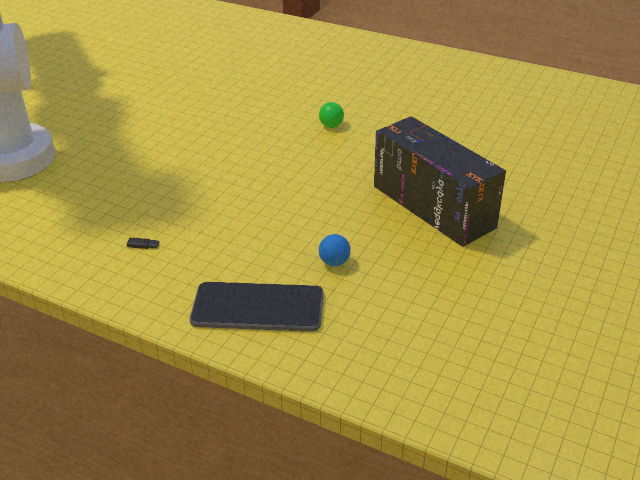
Depth of the phone @ (x=257, y=306) from the viewer? Report lengths in inches. Round it. Reply in plain English. -> 37 inches.
If I'm looking through this camera, how far away is the USB stick @ (x=142, y=243)? Report lengths in inches. Round it. Reply in plain English. -> I'd say 41 inches.
Estimate depth: the ball @ (x=334, y=250). Report lengths in inches. Round it. Reply in plain English. -> 38 inches, roughly.
